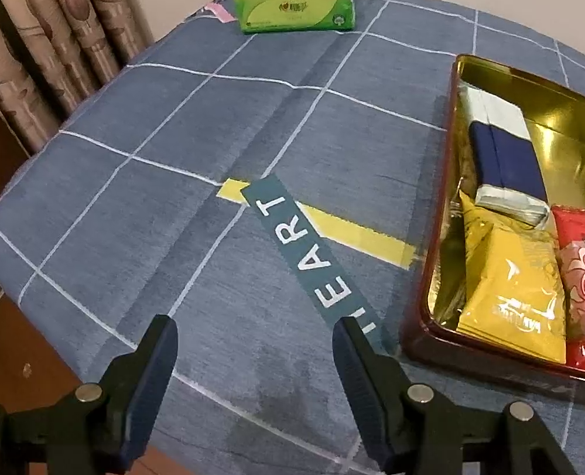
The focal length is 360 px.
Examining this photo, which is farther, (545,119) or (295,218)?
(545,119)

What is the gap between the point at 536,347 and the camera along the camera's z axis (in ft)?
0.454

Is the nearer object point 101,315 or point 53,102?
point 101,315

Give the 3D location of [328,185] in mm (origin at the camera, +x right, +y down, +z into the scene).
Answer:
(25, -36, 246)

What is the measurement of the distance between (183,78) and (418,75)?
0.242 meters

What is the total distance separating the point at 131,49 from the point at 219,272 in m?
0.788

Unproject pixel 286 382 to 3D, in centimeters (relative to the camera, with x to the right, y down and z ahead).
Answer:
(-0.2, 7.7, 18.0)

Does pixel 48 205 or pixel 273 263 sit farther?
pixel 48 205

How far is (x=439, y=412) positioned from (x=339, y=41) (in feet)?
1.243

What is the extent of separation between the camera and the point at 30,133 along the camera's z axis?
60.5cm

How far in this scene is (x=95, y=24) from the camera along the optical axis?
62.1 centimetres

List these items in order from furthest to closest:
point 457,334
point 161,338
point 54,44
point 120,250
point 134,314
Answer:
point 54,44
point 120,250
point 134,314
point 457,334
point 161,338

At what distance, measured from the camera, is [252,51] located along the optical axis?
356 mm

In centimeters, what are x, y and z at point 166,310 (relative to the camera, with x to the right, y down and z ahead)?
(-7.6, 4.5, 20.6)

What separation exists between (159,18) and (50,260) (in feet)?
2.382

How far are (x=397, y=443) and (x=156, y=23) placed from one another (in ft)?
3.058

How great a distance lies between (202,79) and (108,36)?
23.03 inches

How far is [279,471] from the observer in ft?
0.509

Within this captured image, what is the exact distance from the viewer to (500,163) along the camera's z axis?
196 millimetres

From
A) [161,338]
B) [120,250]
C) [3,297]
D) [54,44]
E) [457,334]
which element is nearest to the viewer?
[161,338]

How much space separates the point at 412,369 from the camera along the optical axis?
179mm

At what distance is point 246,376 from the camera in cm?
18.3

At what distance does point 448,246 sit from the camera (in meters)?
0.202
